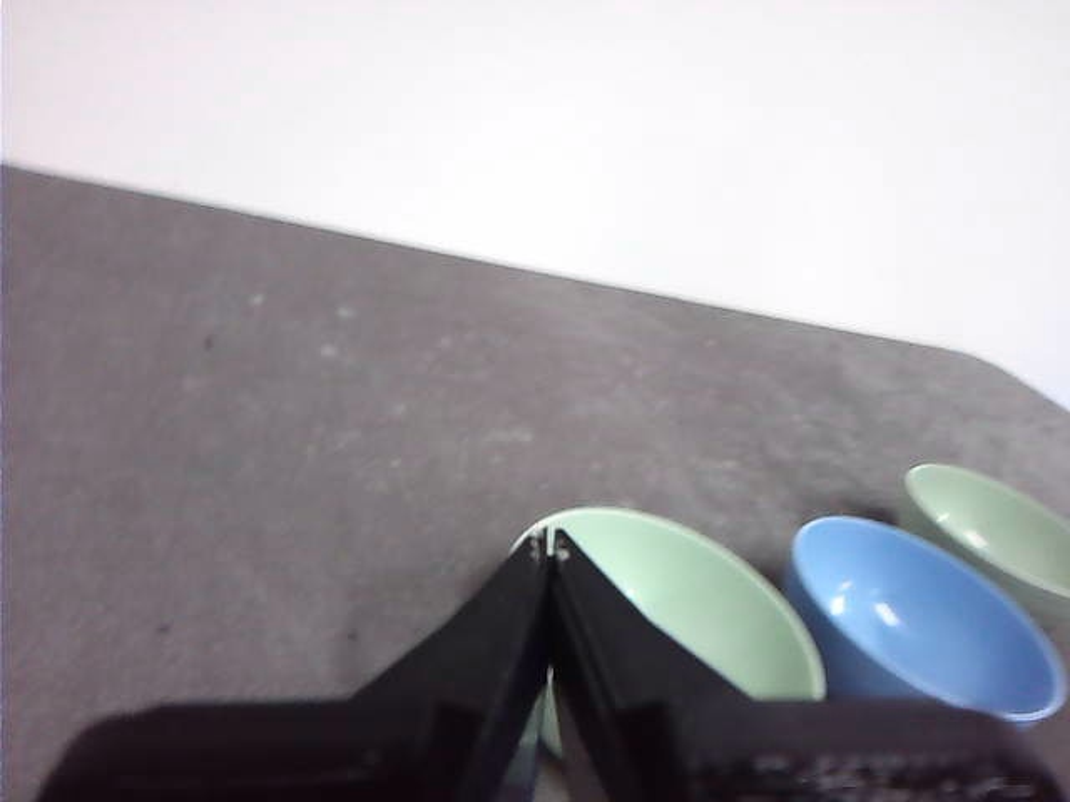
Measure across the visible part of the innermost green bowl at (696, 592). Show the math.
Real span ≈ 12.7 cm
Edges: (588, 508), (824, 687)
Apparent span = sqrt((824 - 588)^2 + (687 - 508)^2) = 296 px
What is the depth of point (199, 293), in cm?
56.4
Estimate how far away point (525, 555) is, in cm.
11.9
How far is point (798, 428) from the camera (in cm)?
69.9
